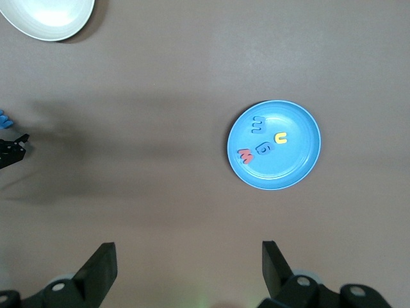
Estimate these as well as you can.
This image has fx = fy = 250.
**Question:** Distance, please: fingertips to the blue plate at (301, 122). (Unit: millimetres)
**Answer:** About 441 mm from the blue plate at (301, 122).

